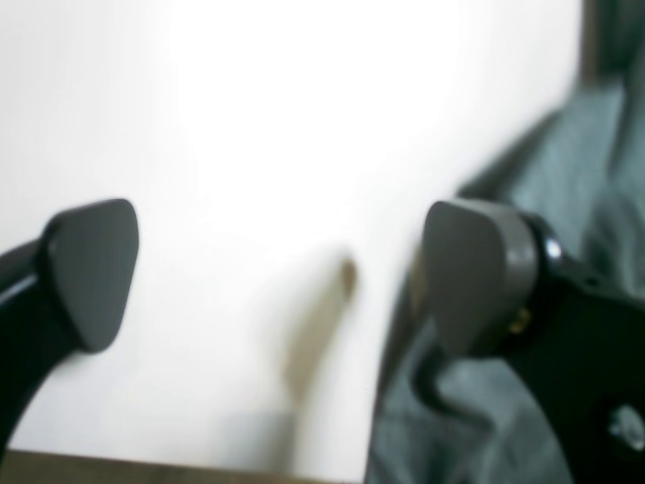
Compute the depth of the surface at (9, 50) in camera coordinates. about 9 centimeters
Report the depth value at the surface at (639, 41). about 17 centimeters
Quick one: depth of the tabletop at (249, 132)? about 12 centimeters
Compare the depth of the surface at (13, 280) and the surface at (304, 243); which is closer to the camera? the surface at (13, 280)
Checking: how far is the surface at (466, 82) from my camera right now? about 14 centimeters
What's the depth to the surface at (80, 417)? about 11 centimeters
